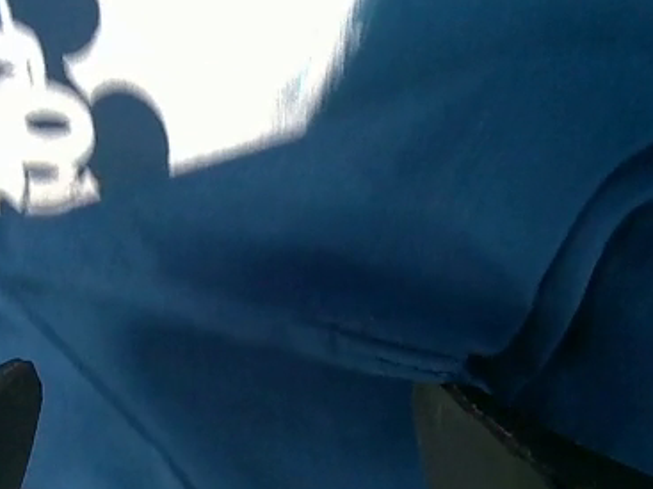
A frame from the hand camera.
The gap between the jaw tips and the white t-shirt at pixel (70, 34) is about 8.3 cm.
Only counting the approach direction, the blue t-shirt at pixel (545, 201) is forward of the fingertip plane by 1.2 cm.
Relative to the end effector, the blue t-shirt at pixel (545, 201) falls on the right.
